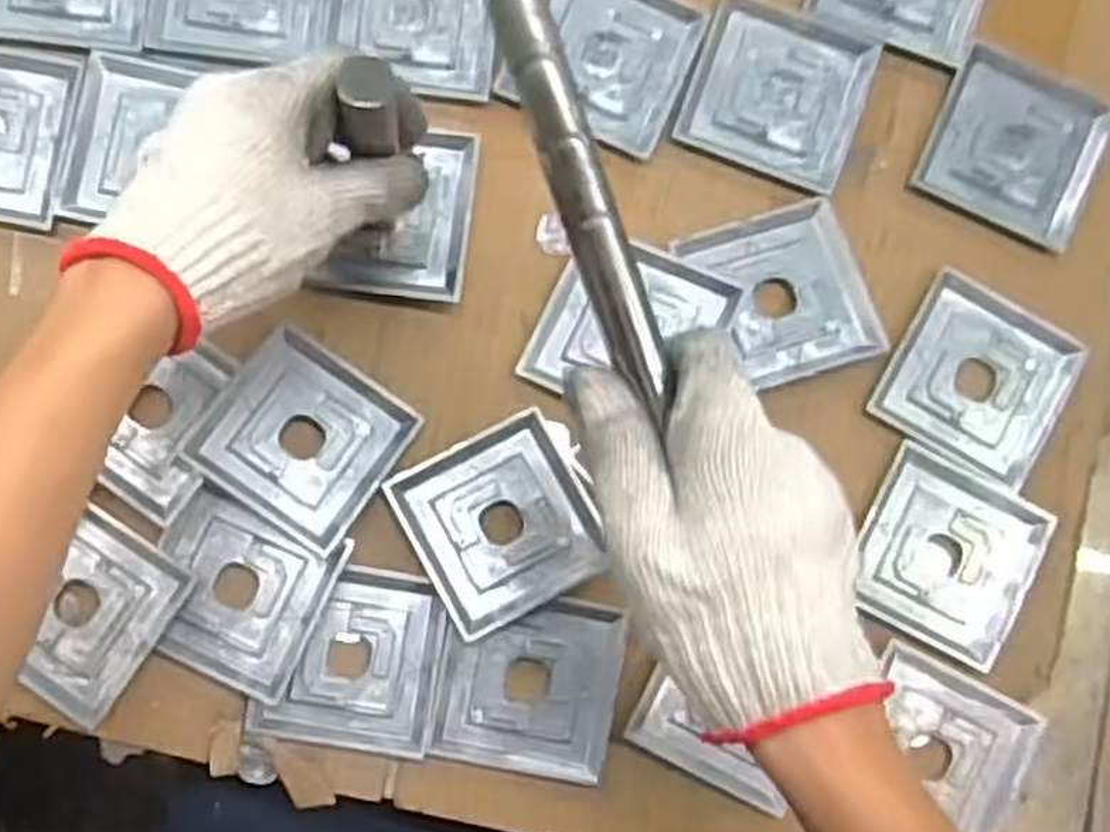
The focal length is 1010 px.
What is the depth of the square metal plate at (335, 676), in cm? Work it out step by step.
Edges: (249, 707), (430, 738)
Actual size ≈ 9.3 cm
Size in pixels = √((430 − 249)² + (738 − 707)²) = 184 px
Distance = focal length × actual size ÷ size in pixels = 1010 × 9.3 ÷ 184 = 51.0 cm
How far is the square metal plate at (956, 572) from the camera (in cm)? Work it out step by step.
Edges: (865, 518), (1027, 600)
Actual size ≈ 9.5 cm
Size in pixels = √((1027 − 865)² + (600 − 518)²) = 182 px
Distance = focal length × actual size ÷ size in pixels = 1010 × 9.5 ÷ 182 = 52.7 cm
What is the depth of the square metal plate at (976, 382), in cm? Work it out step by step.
Edges: (901, 339), (1058, 422)
Actual size ≈ 9.4 cm
Size in pixels = √((1058 − 901)² + (422 − 339)²) = 178 px
Distance = focal length × actual size ÷ size in pixels = 1010 × 9.4 ÷ 178 = 53.3 cm
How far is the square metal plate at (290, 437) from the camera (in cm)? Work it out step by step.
Edges: (223, 389), (375, 496)
Actual size ≈ 9.3 cm
Size in pixels = √((375 − 223)² + (496 − 389)²) = 186 px
Distance = focal length × actual size ÷ size in pixels = 1010 × 9.3 ÷ 186 = 50.5 cm
